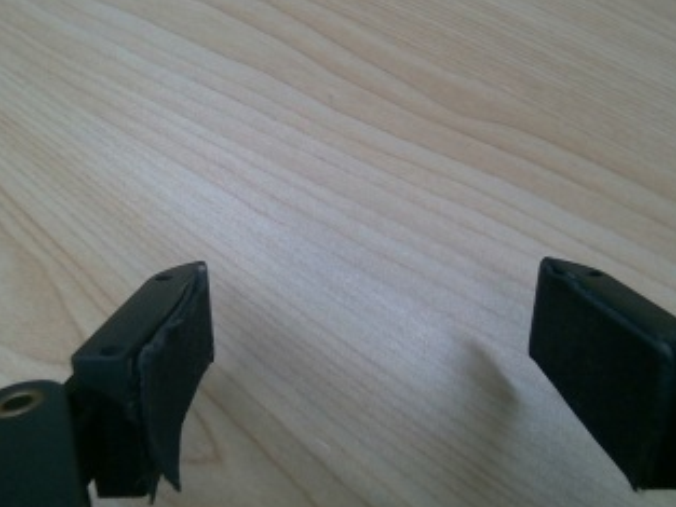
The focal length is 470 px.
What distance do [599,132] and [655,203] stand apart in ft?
0.10

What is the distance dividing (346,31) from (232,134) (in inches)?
2.42

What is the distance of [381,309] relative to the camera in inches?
4.94

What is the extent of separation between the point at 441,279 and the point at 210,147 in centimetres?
7.9

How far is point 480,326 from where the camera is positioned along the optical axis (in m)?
0.12

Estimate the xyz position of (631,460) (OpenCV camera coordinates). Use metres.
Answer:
(0.045, 0.032, 0.071)

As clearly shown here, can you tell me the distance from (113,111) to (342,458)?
12.3cm

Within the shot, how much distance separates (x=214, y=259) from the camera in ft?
0.42

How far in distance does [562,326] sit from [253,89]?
11.8 cm

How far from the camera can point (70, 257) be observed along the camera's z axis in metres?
0.12

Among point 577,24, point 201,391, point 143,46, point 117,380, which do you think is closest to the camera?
point 117,380

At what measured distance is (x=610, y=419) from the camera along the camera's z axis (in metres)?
0.07

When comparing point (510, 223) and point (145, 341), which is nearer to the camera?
point (145, 341)

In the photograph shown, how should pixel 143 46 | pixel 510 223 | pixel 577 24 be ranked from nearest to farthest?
pixel 510 223 < pixel 143 46 < pixel 577 24

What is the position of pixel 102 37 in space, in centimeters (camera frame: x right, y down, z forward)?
(-8.1, -7.5, 16.1)

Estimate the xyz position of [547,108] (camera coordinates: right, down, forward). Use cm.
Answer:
(7.1, -4.9, 16.0)

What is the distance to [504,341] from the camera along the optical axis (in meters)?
0.12

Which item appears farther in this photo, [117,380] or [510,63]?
[510,63]

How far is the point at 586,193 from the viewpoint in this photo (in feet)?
0.48

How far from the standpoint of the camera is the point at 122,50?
6.24 inches

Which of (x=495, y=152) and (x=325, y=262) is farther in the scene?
(x=495, y=152)

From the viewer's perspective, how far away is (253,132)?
147 mm
